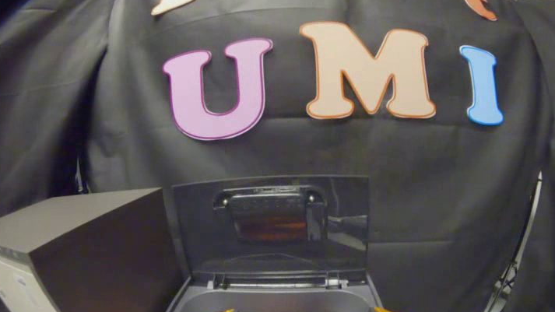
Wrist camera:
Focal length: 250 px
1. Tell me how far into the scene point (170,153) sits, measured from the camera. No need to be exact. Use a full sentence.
The picture puts point (170,153) at a depth of 647 millimeters.
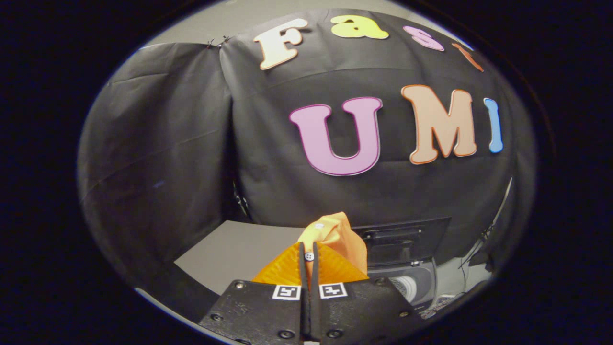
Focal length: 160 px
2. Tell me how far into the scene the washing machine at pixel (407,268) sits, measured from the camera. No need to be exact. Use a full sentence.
The picture puts the washing machine at pixel (407,268) at a depth of 369 millimeters.
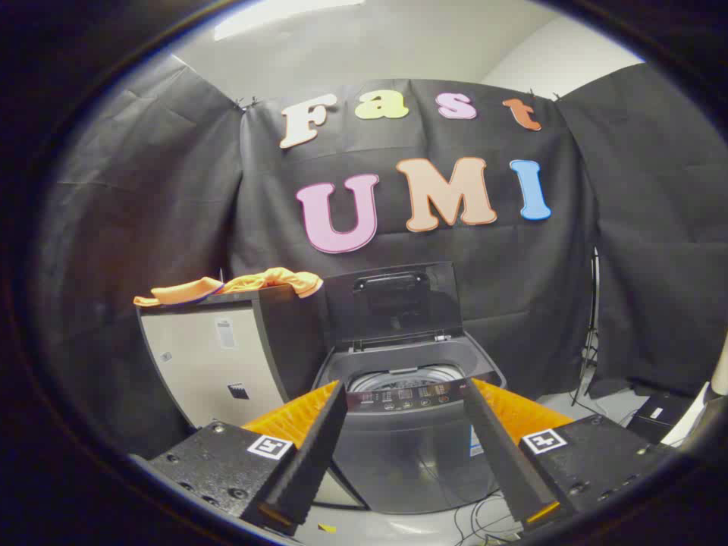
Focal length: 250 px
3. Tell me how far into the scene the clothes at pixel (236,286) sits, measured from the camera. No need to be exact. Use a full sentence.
The picture puts the clothes at pixel (236,286) at a depth of 420 millimeters.
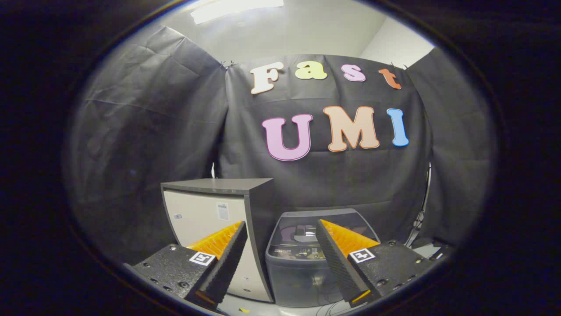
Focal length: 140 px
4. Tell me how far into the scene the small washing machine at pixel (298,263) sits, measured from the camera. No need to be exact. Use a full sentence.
The picture puts the small washing machine at pixel (298,263) at a depth of 321 millimeters.
